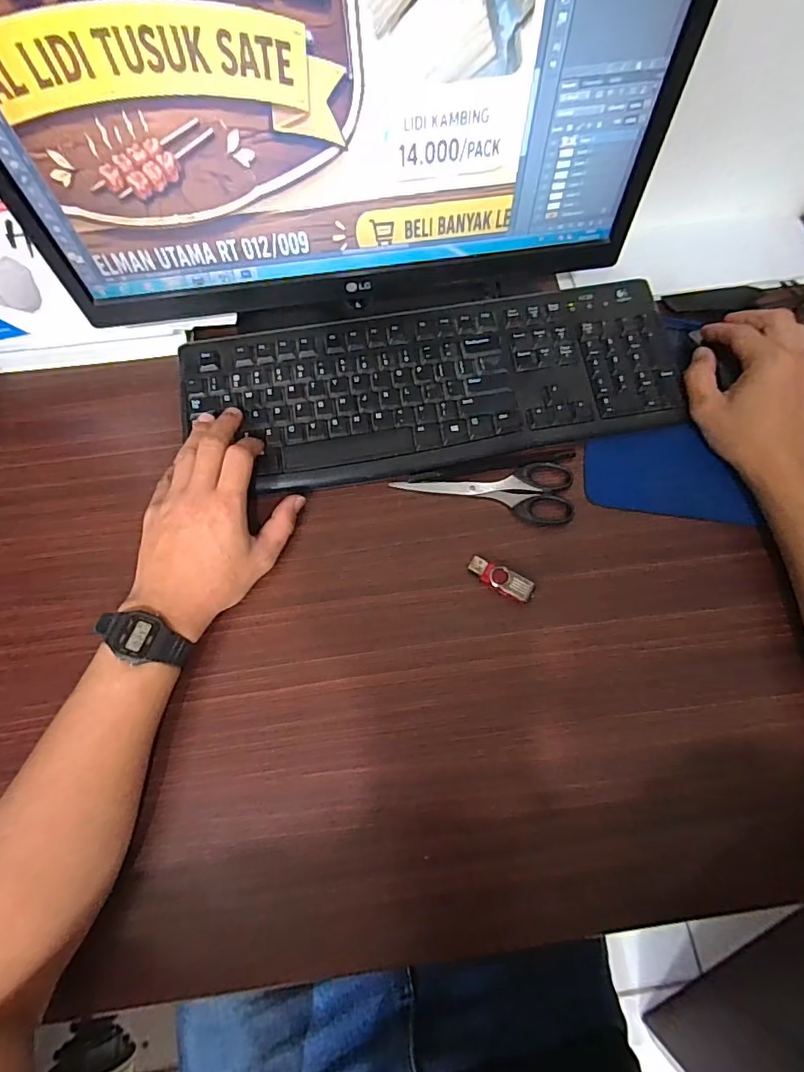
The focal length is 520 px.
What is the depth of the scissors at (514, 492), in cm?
43.6
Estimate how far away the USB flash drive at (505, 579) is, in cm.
40.9
